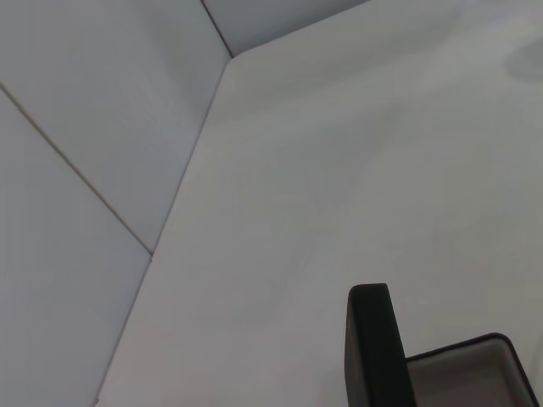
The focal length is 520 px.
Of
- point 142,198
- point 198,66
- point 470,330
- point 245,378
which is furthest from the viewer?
point 198,66

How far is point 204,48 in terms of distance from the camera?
68.3 centimetres

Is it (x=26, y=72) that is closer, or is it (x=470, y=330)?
(x=470, y=330)

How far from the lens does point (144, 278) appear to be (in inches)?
18.00

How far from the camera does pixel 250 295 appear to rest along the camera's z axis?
387 mm

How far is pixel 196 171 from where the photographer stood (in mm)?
553

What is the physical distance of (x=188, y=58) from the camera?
632 mm

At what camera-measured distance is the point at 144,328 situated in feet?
1.351

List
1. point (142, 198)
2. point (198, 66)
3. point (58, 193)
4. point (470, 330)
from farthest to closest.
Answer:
1. point (198, 66)
2. point (142, 198)
3. point (58, 193)
4. point (470, 330)

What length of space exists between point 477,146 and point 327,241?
13.3 cm

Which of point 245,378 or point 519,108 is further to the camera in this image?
point 519,108

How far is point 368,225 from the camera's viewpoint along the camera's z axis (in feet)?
1.257

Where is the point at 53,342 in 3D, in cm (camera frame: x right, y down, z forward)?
(-14.3, 9.2, 35.0)

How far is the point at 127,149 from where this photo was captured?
476mm

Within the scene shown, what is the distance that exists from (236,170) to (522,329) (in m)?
0.311

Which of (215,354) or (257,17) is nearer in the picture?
(215,354)

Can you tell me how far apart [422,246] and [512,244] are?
54mm

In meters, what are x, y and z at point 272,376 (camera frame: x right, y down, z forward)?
(0.004, 0.108, 0.327)

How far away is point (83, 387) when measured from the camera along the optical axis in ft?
1.204

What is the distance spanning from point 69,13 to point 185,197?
19.6 centimetres

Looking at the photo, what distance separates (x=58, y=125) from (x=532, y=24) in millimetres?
420

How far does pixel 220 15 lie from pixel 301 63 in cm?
16.7

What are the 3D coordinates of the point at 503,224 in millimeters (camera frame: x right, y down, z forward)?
(151, 12, 332)
